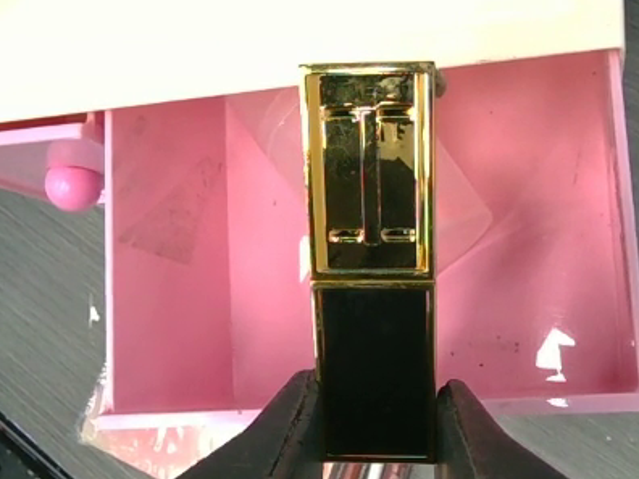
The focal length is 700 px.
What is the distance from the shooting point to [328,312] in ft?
0.420

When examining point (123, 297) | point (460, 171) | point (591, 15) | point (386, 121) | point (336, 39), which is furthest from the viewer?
point (460, 171)

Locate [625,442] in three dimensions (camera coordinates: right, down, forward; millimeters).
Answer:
(166, 110, 355)

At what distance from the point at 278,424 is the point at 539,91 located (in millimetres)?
153

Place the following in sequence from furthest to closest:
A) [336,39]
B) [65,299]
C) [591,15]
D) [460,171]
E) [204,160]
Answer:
[65,299]
[204,160]
[460,171]
[336,39]
[591,15]

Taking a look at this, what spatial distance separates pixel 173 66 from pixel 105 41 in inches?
1.04

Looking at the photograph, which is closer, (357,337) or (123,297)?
(357,337)

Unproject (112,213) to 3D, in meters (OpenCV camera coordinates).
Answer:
(-0.061, -0.007, 0.216)

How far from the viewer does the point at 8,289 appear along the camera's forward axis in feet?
1.735

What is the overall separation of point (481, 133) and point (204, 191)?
3.94 inches

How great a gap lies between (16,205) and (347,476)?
12.50 inches

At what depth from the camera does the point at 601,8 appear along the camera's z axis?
16.4 centimetres

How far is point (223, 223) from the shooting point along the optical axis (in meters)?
0.268

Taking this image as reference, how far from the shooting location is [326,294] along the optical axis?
0.127 meters

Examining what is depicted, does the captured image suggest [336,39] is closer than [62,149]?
Yes

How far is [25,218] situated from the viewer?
1.751ft

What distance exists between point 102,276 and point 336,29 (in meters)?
0.355

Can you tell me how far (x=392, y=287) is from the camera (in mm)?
126

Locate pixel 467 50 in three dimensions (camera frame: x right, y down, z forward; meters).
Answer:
(0.037, -0.047, 0.175)

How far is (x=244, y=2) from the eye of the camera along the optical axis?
0.203m

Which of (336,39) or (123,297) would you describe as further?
(123,297)

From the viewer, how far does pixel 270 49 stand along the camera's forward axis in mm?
196
